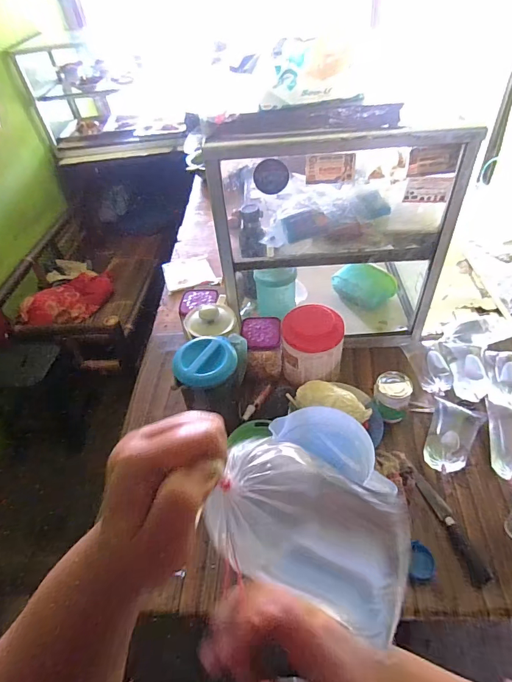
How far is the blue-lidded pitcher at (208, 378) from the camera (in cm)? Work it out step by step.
Edges: (227, 338), (227, 432)
Real span: about 20.0 cm
Apparent span = 432 - 338 = 94 px
Focal length: about 390 px
Distance = focal length * real span / apparent span = 390 * 20.0 / 94 = 83.0 cm
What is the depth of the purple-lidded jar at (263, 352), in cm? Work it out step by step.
Edges: (260, 317), (262, 380)
Real span: about 15.8 cm
Apparent span = sqrt((262 - 260)^2 + (380 - 317)^2) = 63 px
Distance = focal length * real span / apparent span = 390 * 15.8 / 63 = 97.8 cm
